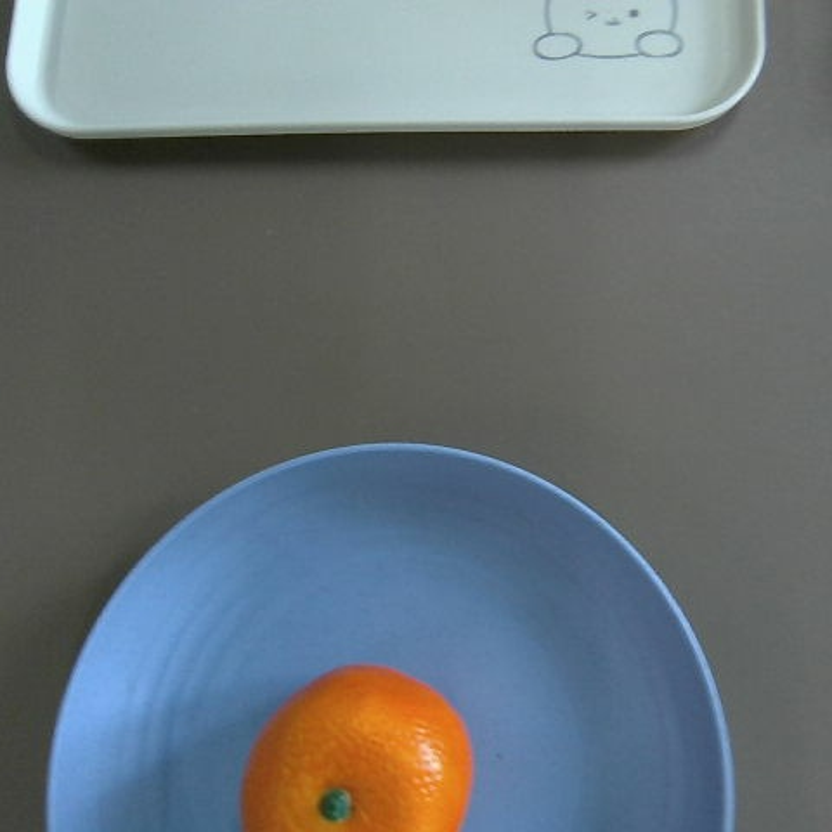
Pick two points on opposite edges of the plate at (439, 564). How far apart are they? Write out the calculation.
True size ≈ 19.9 cm
Edges: (89, 637), (694, 637)
Apparent size = 694 - 89 = 605 px
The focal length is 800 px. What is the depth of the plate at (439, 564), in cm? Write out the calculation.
Distance from the camera = focal length · true size / apparent size = 800 · 19.9 / 605 = 26.3 cm
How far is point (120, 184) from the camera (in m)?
0.333
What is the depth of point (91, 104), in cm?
33.7
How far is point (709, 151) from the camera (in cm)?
32.0
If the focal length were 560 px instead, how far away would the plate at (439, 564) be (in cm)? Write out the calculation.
Distance from the camera = focal length · true size / apparent size = 560 · 19.9 / 605 = 18.4 cm
